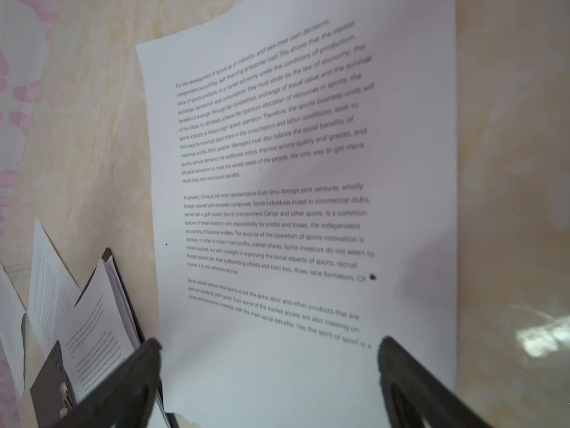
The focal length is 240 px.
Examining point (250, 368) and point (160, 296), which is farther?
point (160, 296)

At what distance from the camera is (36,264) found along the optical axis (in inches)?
16.11

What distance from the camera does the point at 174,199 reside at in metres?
0.199

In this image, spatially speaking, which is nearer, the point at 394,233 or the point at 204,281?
the point at 394,233

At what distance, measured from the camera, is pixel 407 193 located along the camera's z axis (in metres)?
0.115

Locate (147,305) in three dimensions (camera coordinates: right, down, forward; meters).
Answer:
(-0.137, 0.085, 0.227)

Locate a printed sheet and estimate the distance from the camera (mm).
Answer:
(297, 229), 143 mm

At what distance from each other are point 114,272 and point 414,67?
309 millimetres

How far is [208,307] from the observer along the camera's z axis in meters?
0.183

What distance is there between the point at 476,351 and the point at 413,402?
0.051 m

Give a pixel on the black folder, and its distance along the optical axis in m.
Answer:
[44,378], 0.403 m

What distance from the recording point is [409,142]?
0.374ft

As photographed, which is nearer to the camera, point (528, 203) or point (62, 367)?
point (528, 203)

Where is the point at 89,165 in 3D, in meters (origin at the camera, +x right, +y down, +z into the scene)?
(-0.244, -0.057, 0.281)

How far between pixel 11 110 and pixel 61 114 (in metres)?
0.207

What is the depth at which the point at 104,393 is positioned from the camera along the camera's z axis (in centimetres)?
6.3

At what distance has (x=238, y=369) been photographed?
0.560 feet

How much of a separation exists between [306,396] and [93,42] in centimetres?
39.0

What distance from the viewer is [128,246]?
24.1 cm

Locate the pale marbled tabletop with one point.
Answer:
[527, 186]
